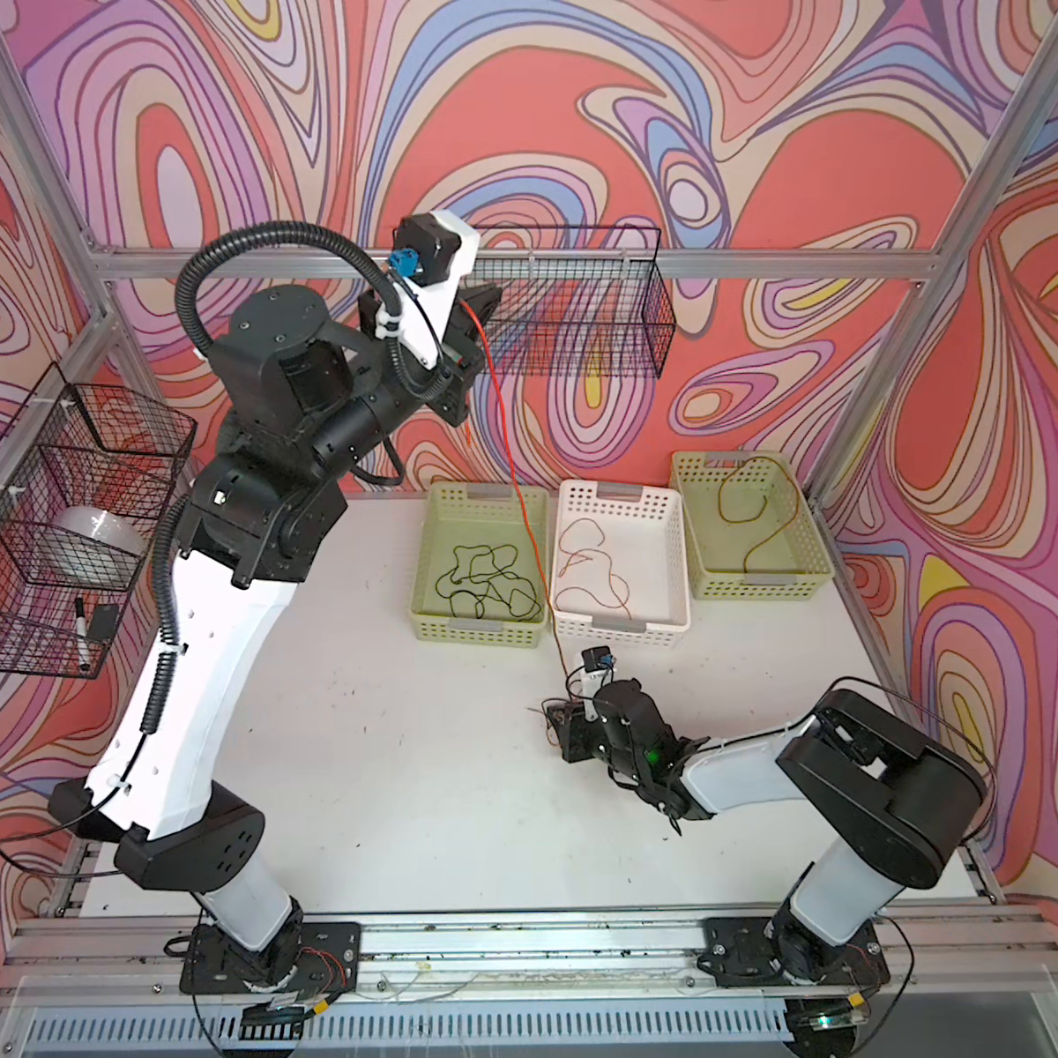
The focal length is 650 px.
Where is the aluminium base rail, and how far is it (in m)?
(628, 958), 0.758 m
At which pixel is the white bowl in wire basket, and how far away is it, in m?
(109, 533), 0.745 m
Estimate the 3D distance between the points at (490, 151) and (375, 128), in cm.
15.0
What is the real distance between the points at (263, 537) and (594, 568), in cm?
80.9
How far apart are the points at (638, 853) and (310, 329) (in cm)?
74.7
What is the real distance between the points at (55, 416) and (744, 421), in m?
1.079
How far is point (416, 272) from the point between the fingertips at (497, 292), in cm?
13.6
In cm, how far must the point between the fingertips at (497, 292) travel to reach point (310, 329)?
20.2
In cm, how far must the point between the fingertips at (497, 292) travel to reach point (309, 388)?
20.4
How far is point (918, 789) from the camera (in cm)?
48.2
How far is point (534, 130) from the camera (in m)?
0.832
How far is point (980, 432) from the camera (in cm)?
87.8
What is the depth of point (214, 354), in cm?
35.9
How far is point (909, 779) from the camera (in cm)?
49.1
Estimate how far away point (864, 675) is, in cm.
100.4
